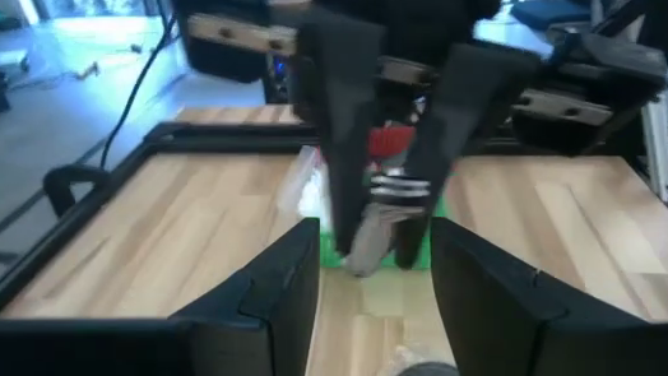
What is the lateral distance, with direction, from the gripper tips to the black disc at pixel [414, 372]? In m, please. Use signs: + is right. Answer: +0.047
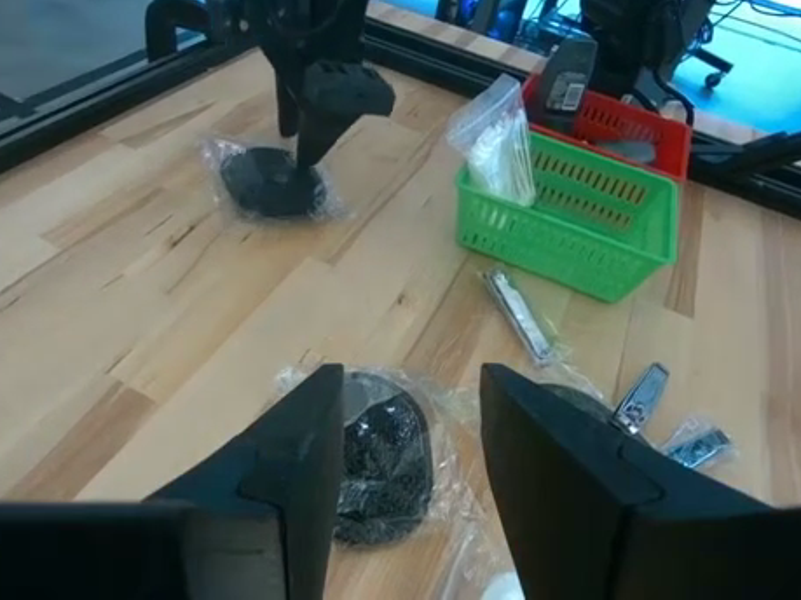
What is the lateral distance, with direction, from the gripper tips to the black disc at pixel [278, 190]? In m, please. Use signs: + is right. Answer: -0.079
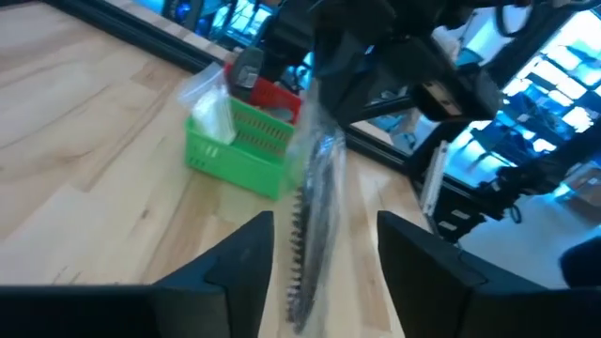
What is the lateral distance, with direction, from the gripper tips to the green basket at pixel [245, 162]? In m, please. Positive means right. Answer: -0.076
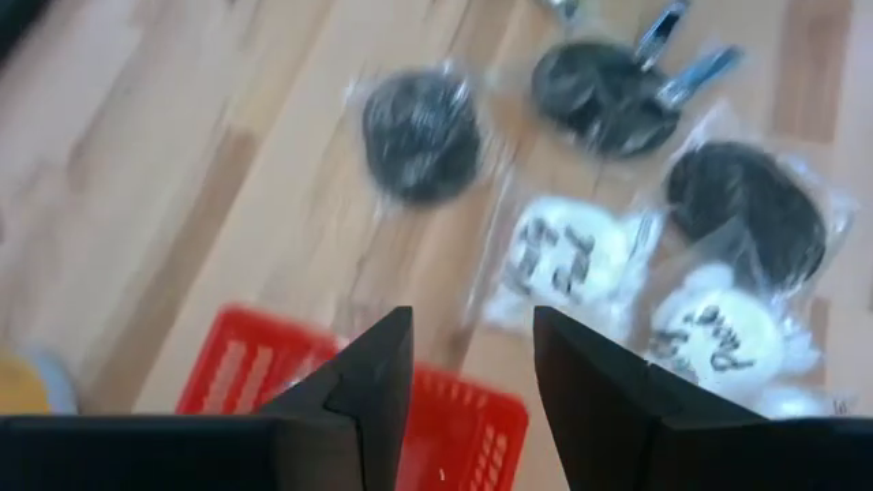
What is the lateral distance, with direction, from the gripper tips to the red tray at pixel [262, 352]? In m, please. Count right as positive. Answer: -0.105
